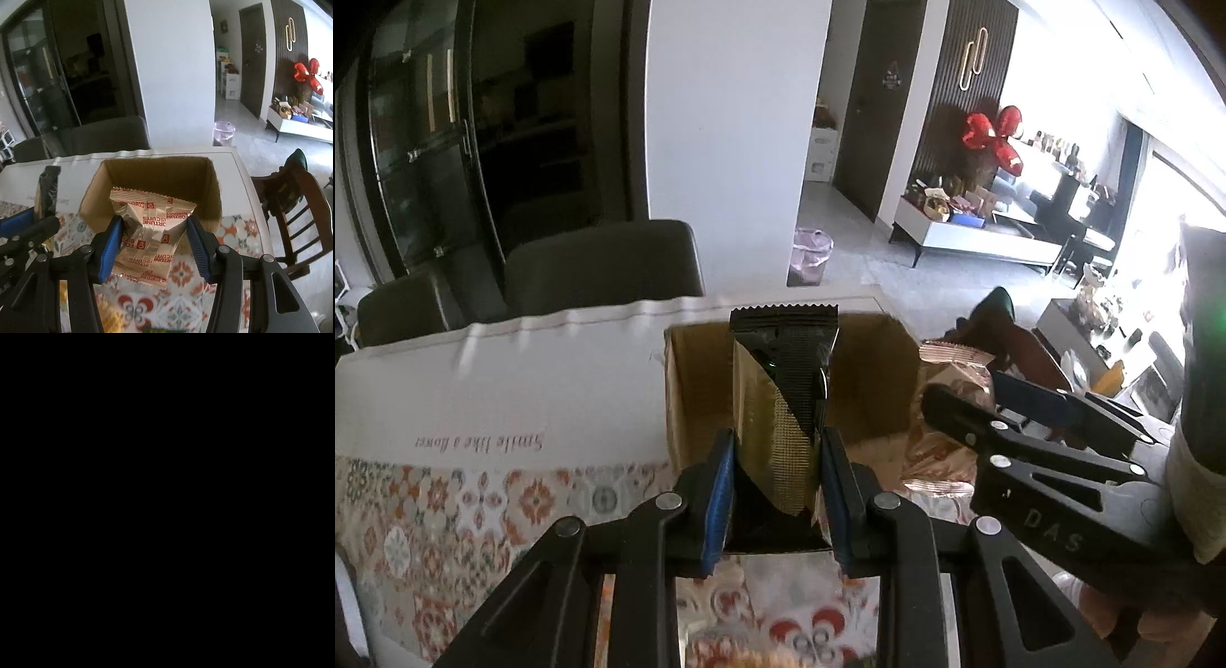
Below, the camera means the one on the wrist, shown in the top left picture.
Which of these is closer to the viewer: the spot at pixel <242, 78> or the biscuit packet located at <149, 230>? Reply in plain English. Depth-wise, of the spot at pixel <242, 78> and the biscuit packet located at <149, 230>, the nearer is the biscuit packet located at <149, 230>.
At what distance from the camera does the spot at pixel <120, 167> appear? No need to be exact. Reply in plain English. From the lens, the spot at pixel <120, 167> is about 34 cm away.
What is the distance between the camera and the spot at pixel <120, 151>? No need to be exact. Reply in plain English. The spot at pixel <120, 151> appears at a camera distance of 61 cm.
